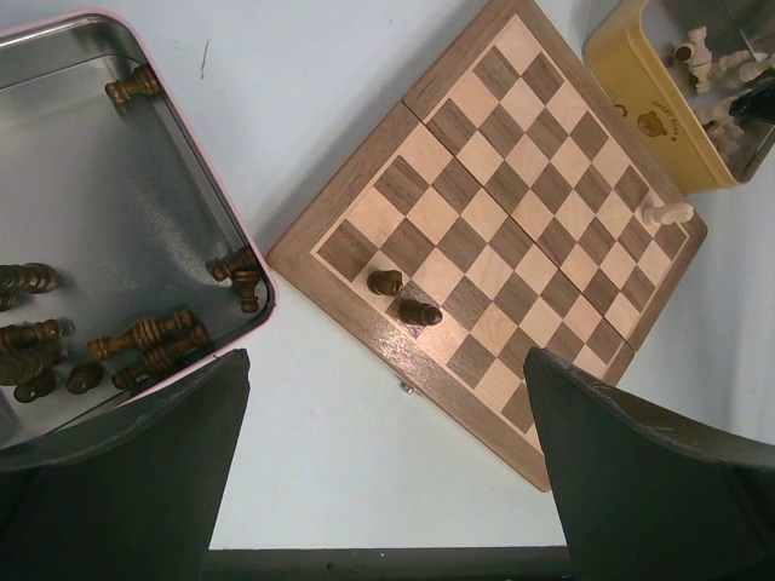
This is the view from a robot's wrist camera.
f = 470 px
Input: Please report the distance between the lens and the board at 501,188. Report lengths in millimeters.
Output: 350
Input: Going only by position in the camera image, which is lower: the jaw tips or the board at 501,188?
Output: the jaw tips
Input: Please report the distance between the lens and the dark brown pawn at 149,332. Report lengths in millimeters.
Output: 271
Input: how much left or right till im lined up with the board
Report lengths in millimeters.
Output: right by 84
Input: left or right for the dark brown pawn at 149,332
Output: left
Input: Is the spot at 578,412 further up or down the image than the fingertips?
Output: down
